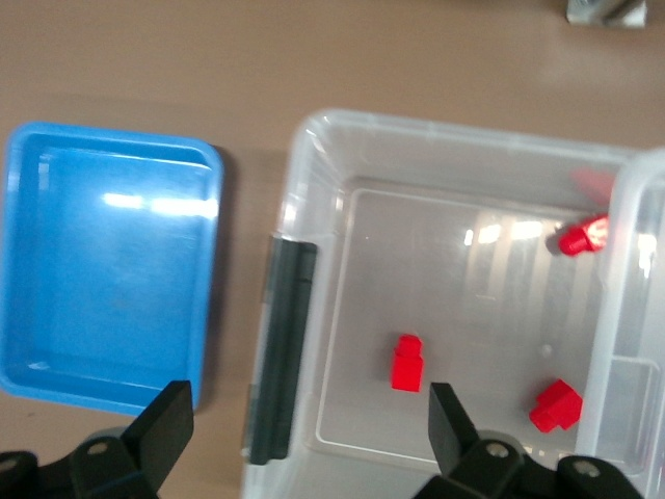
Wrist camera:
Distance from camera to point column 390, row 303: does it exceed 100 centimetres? No.
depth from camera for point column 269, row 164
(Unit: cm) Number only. 47.5
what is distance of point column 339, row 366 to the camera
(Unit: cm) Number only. 48.0
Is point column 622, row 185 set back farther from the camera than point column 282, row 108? No.
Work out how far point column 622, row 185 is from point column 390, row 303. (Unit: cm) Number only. 25.6
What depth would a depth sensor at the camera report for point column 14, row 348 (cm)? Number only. 50.1
